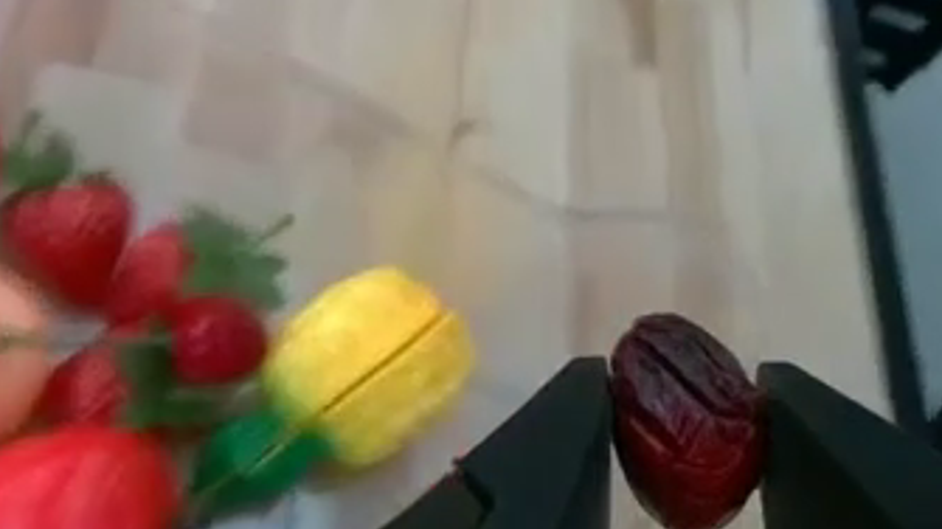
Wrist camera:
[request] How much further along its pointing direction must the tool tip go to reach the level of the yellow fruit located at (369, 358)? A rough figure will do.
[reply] 5 in.
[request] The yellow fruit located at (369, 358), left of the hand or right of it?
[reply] Left.
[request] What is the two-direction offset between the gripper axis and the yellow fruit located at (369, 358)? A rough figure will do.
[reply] Left: 3 in; down: 2 in.
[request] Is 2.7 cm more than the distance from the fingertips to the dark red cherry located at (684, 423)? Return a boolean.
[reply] True
